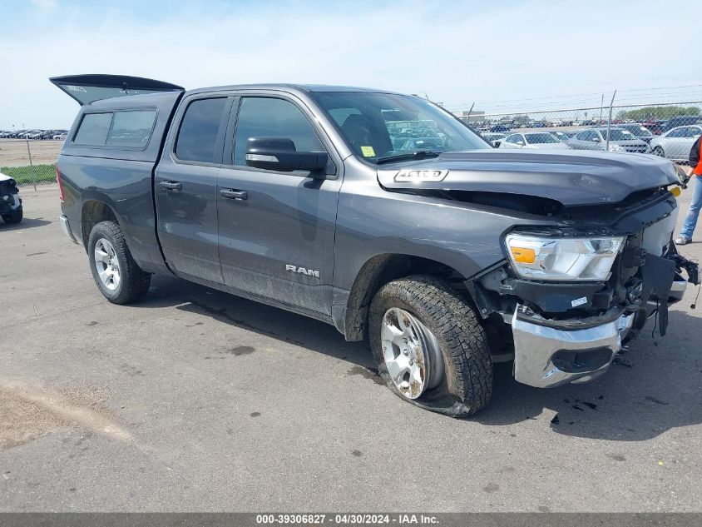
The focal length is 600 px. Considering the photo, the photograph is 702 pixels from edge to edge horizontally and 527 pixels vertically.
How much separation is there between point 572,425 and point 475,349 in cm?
72

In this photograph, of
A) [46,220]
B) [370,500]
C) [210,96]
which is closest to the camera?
[370,500]

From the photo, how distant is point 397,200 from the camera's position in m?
3.46

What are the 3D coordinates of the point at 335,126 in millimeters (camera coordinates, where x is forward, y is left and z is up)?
(3891, 100, 883)

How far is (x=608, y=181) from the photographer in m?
2.98

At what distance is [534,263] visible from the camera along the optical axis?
2943 mm

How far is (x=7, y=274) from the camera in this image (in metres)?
7.47

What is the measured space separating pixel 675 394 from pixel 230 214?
3188 millimetres

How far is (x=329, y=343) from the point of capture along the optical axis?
4.75 meters

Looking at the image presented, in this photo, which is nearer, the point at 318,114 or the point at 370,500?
the point at 370,500

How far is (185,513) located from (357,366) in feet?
5.89

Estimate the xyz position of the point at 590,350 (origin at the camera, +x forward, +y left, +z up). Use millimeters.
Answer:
(3015, -1199, -438)

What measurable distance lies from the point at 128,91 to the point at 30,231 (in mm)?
5032

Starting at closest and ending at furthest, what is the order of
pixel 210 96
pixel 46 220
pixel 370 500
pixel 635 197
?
pixel 370 500 → pixel 635 197 → pixel 210 96 → pixel 46 220

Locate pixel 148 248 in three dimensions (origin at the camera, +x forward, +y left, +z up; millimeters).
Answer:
(5298, 1785, 132)

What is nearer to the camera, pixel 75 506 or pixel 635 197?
pixel 75 506

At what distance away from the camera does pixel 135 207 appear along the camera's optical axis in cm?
527

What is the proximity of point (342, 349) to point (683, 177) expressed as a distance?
2.98m

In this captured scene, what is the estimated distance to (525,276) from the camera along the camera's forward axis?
9.79 ft

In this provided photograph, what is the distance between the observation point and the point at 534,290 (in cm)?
297

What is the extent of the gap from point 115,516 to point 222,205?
2.35 metres

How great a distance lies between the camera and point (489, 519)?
263 cm
